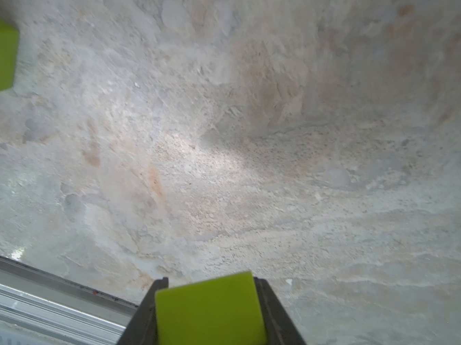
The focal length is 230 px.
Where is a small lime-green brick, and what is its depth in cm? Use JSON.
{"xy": [208, 312], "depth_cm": 6.8}
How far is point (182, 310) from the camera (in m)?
0.068
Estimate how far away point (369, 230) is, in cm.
15.4
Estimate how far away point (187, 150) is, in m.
0.142
